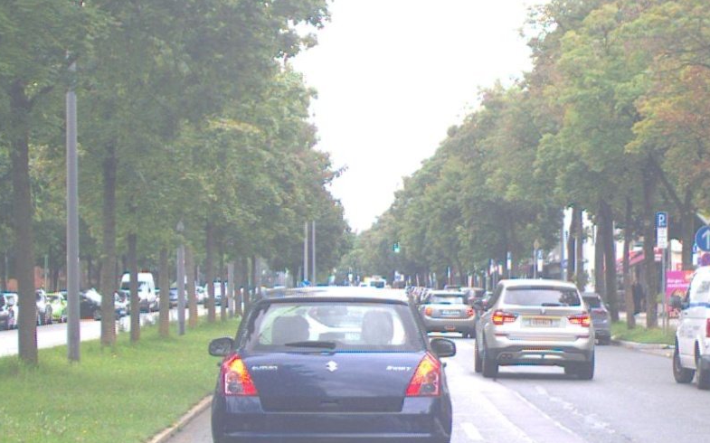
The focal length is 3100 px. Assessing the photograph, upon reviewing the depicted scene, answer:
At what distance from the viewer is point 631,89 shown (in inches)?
3105

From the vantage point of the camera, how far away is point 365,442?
2061 cm

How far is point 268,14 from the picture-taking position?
3962 centimetres

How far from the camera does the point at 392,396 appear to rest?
2065cm

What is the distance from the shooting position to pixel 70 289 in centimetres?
4099

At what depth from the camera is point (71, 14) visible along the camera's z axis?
108ft

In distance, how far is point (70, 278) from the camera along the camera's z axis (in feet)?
134

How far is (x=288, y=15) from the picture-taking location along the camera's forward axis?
39.7 m

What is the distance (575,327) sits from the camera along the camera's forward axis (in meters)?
50.7
